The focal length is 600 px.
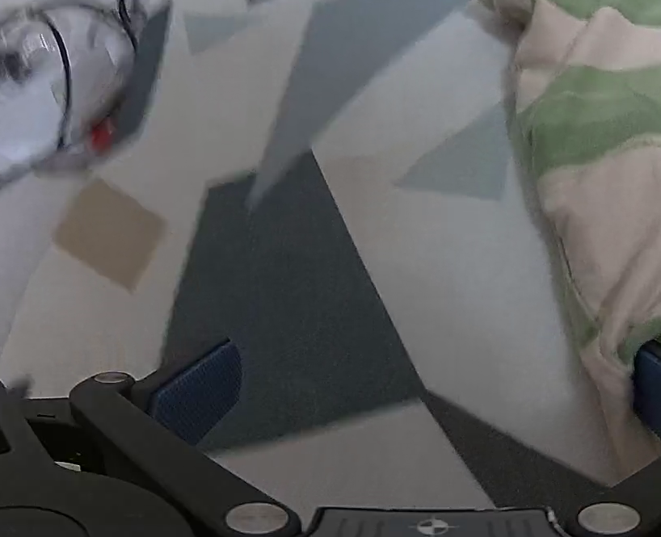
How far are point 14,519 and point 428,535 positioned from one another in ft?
0.16

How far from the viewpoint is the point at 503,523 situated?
0.06 m

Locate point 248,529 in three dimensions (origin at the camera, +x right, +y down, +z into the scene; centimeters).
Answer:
(-1.0, 3.0, 6.4)

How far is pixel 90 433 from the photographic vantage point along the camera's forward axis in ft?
0.29

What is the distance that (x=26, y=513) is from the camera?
63 mm

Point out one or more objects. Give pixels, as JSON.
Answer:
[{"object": "power strip", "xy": [23, 86]}]

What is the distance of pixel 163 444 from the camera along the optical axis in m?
0.08

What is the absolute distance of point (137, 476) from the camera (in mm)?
79

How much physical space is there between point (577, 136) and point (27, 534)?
0.597ft

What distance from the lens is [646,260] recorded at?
0.14 metres

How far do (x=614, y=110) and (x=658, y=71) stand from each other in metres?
0.03

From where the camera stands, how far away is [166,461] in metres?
0.08

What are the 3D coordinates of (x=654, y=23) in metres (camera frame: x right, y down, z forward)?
(0.121, -0.093, 0.193)

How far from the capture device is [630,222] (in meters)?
0.15

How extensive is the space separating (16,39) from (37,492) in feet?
1.56
